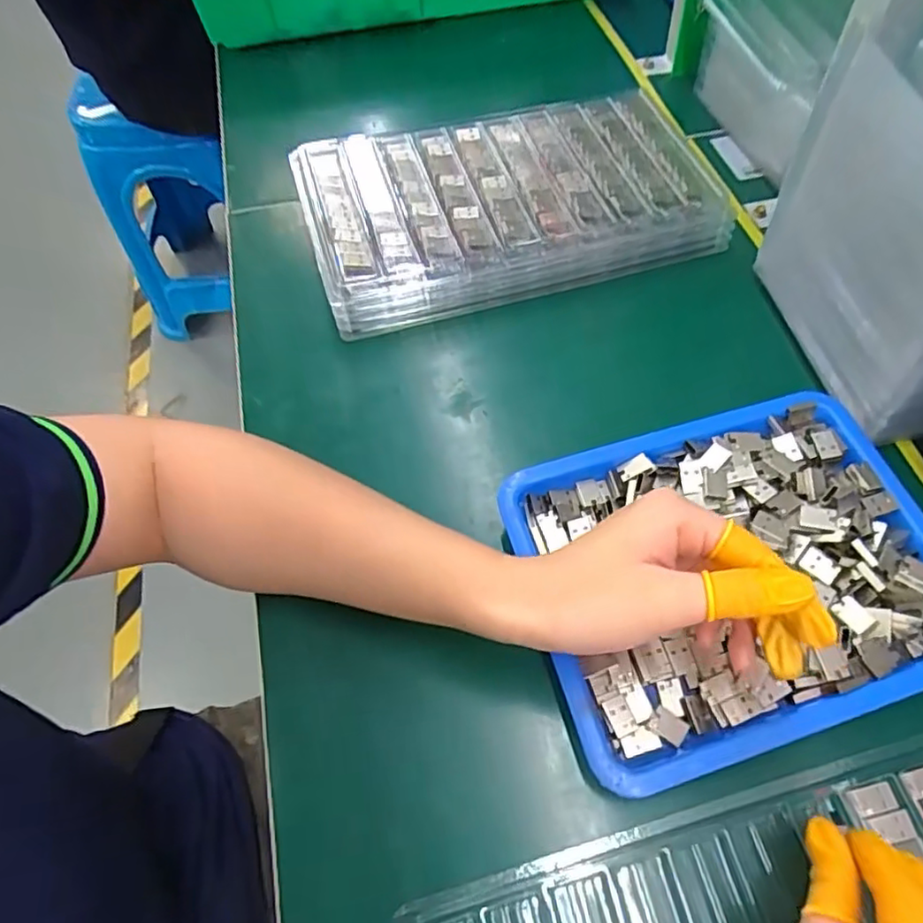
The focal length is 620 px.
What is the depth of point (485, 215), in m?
0.451
